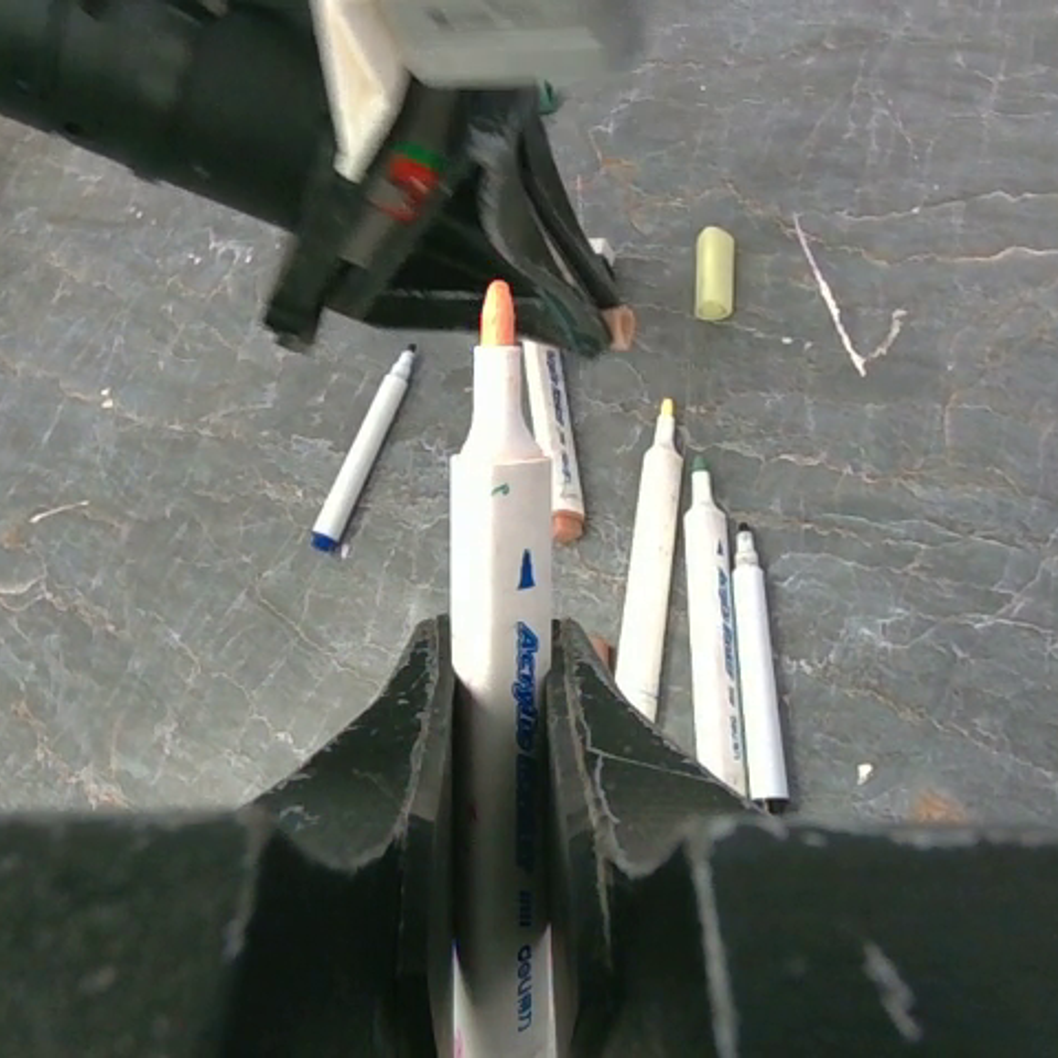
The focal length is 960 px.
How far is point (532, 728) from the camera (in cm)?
11.5
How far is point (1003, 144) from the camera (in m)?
0.31
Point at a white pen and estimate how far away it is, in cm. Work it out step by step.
Location: (331, 523)
Opposite edges: (319, 550), (408, 346)
Apparent size = √((408 - 319)² + (550 - 346)²) = 223 px
True size ≈ 8.5 cm
Depth = focal length · true size / apparent size = 960 · 8.5 / 223 = 36.6 cm
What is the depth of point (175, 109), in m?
0.20
